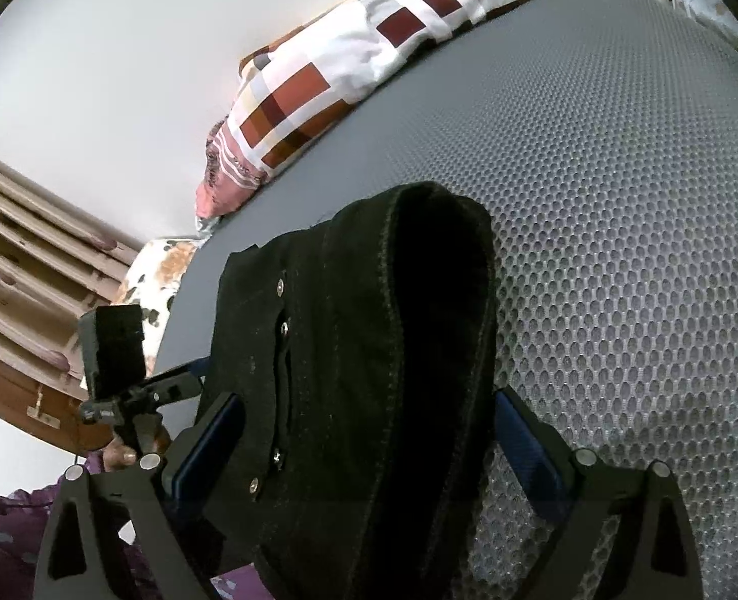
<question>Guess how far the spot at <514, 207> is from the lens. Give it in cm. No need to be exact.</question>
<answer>15 centimetres</answer>
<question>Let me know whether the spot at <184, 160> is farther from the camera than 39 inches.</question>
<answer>no</answer>
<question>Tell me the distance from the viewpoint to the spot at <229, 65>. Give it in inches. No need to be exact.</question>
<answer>18 inches</answer>
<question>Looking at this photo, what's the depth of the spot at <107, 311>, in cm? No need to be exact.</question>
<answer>22 centimetres</answer>
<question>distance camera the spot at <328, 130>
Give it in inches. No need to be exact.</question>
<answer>17 inches</answer>
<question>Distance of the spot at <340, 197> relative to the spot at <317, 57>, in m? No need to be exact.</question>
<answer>0.24 metres</answer>
